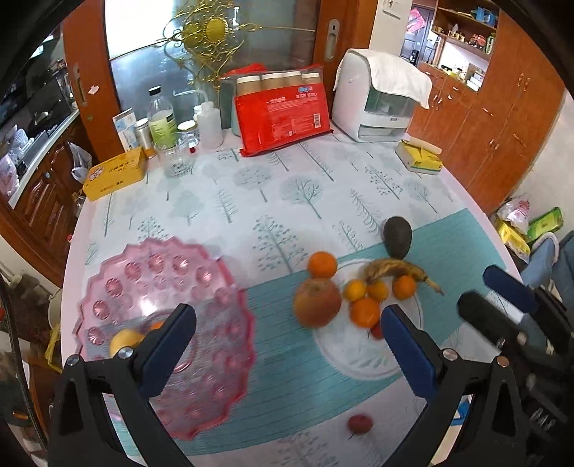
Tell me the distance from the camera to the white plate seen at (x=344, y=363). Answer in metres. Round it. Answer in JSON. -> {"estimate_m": 0.27}
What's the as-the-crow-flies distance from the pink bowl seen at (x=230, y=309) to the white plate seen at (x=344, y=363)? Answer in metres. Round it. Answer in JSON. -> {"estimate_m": 0.18}
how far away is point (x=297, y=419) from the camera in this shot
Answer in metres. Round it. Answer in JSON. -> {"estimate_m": 0.22}
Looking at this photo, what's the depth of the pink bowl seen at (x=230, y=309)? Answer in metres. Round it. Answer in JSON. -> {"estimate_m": 0.26}
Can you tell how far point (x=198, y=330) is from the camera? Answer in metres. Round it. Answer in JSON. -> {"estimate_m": 0.28}
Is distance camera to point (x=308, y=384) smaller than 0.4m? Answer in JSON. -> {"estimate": true}
